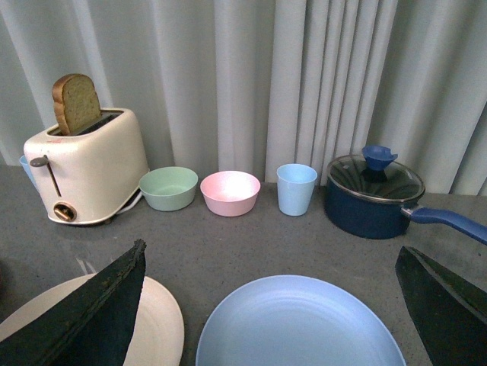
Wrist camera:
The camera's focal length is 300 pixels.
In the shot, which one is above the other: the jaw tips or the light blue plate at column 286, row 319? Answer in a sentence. In the shot, the jaw tips are above the light blue plate at column 286, row 319.
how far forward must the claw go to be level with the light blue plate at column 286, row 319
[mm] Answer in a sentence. Looking down the gripper's axis, the fingertips are behind the light blue plate at column 286, row 319 by 174 mm.
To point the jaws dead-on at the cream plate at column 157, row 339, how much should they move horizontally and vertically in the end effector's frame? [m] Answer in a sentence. To line the gripper up with the cream plate at column 157, row 339 in its own frame, it should move 0.109 m to the left and 0.263 m down.
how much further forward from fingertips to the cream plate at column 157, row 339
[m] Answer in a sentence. The remaining forward travel before the fingers are even with the cream plate at column 157, row 339 is 0.140 m.
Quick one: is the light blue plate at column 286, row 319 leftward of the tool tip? No.
